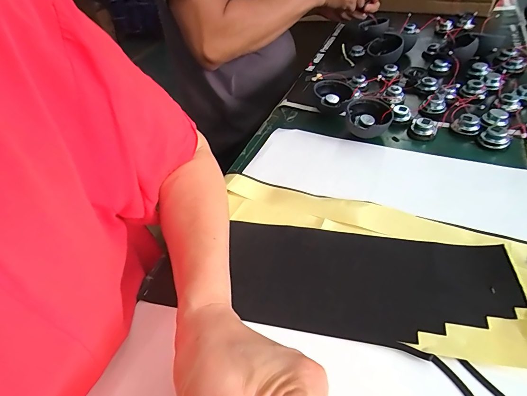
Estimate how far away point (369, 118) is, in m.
0.417
